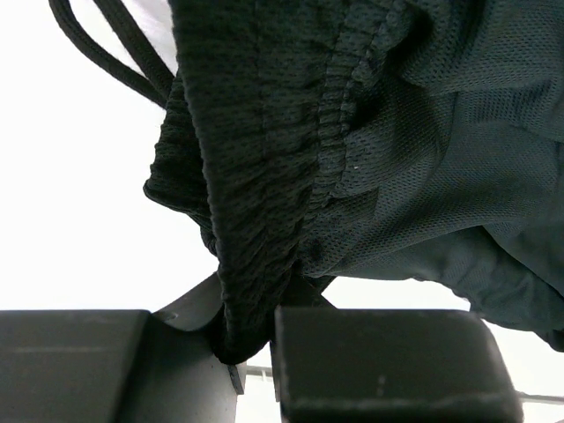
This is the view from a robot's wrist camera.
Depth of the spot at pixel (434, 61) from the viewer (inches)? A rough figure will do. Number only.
5

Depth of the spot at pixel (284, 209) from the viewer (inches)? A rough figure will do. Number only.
5

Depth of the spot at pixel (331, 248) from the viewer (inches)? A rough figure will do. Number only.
6

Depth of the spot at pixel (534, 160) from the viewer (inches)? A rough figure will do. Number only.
7

